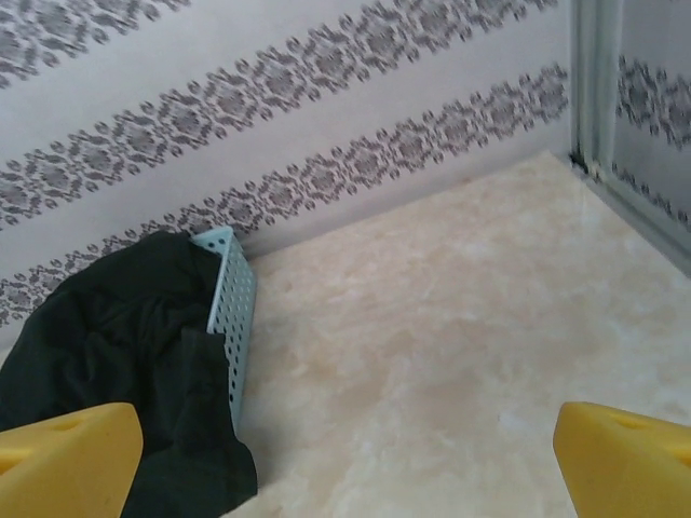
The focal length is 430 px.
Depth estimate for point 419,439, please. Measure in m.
Approximately 0.336 meters
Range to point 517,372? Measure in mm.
Approximately 348 millimeters
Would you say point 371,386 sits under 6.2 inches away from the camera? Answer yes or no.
No
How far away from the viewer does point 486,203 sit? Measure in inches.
Approximately 20.3 inches
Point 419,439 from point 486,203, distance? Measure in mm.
Approximately 301 millimeters
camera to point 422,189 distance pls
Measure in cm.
Approximately 57.1 centimeters
